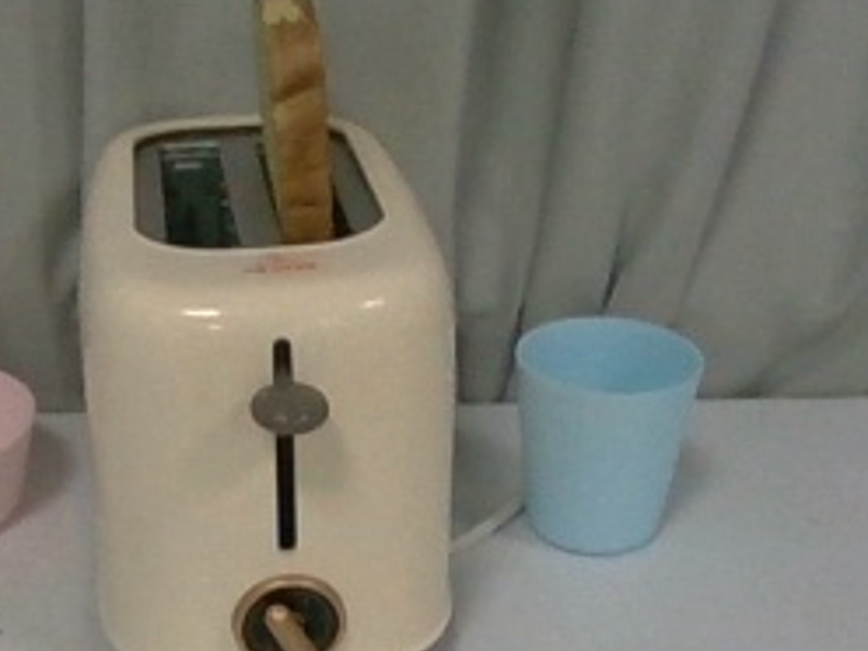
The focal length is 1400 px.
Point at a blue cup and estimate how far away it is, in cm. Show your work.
Position in the image: (586, 488)
Edge pixels: (609, 316), (609, 551)
Span in pixels = 551 - 316 = 235 px
Actual span ~ 10.5 cm
Distance = focal length * actual span / span in pixels = 1400 * 10.5 / 235 = 62.6 cm
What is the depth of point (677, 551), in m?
0.604
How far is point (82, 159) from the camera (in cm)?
64.7
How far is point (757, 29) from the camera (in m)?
0.593
